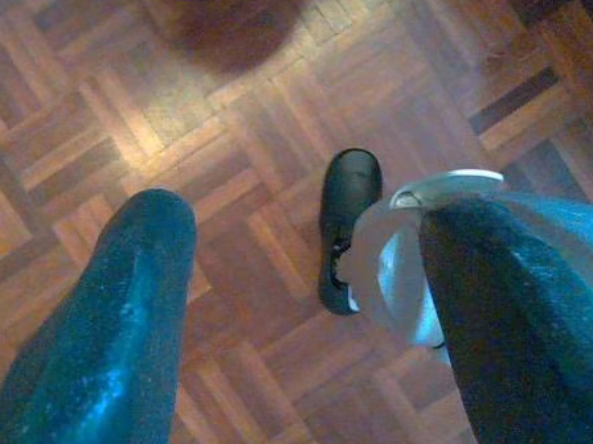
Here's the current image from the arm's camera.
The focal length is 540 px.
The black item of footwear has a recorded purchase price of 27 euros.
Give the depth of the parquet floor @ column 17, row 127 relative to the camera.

63.3 cm

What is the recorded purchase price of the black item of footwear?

27 euros

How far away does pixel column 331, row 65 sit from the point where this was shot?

64.2 cm

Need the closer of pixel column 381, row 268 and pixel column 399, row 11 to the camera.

pixel column 381, row 268

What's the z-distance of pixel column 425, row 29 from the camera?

64.5 cm

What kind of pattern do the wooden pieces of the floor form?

A parquet pattern of alternating blocks of strips

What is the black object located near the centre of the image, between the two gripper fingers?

A black shoe

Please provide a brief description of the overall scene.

The photo looks down at a wooden floor from above, with two dark, bluish gripper fingers reaching in from the lower left and lower right. A black shoe lies near the centre, and a pale, curved object with a glossy surface is beside the right finger. A blurry, dark reddish-brown shape appears at the top edge.

